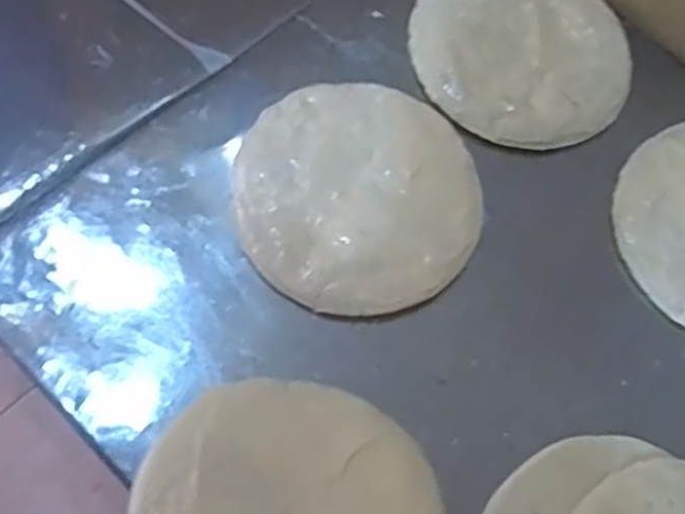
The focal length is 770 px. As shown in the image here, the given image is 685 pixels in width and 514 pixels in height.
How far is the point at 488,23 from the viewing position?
2.312ft

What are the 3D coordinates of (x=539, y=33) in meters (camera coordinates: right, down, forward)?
(0.182, -0.206, 0.702)

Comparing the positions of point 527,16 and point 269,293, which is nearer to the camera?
point 269,293

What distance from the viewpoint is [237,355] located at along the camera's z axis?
0.591 metres

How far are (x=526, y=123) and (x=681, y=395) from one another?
10.21 inches

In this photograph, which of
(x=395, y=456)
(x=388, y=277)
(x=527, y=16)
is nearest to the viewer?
(x=395, y=456)

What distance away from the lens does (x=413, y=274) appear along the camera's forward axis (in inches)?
23.33

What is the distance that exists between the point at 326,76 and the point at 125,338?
28.0 cm

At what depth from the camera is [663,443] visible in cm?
58.2

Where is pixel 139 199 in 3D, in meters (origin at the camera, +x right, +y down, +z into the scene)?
(-0.160, -0.045, 0.622)

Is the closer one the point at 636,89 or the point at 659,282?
the point at 659,282

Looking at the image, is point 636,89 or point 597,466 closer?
point 597,466

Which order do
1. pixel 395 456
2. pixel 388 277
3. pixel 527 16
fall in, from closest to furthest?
pixel 395 456
pixel 388 277
pixel 527 16

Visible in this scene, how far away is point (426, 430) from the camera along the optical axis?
22.53 inches

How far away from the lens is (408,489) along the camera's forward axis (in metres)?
0.525

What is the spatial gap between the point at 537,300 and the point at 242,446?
267 mm

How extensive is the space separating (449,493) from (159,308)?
25.5 cm

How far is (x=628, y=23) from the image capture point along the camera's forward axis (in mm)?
727

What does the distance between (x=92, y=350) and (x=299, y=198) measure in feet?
0.629

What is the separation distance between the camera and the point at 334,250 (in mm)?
600

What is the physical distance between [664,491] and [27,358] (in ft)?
1.521

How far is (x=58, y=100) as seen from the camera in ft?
2.483

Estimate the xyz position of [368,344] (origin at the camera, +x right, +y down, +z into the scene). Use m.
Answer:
(0.020, 0.068, 0.595)
